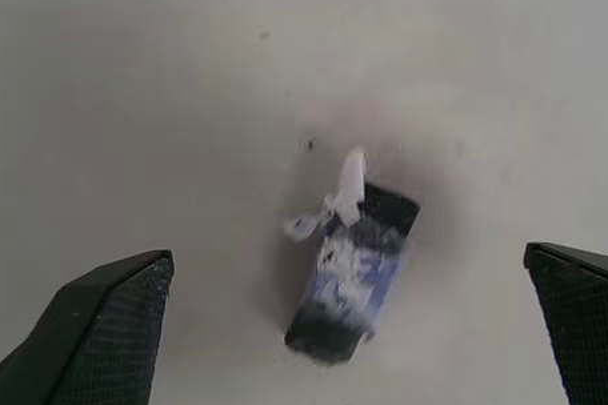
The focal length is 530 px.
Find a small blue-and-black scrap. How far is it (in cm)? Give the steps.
Position in the image: (348, 257)
Opposite edges: (301, 352), (367, 183)
Apparent size = sqrt((367 - 301)^2 + (352 - 183)^2) = 181 px
True size: about 3.9 cm
Distance from the camera = focal length * true size / apparent size = 530 * 3.9 / 181 = 11.4 cm
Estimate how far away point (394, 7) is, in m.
0.138
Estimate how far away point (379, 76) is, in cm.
13.5
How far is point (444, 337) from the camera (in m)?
0.127
